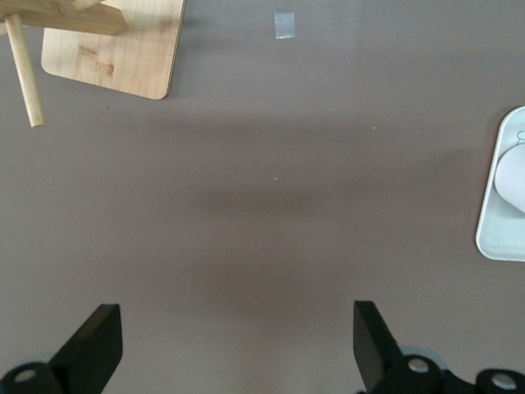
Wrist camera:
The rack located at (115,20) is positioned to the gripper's left.
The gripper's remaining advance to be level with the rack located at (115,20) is 304 mm.
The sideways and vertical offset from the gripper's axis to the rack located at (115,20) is 162 mm to the left and 198 mm up.
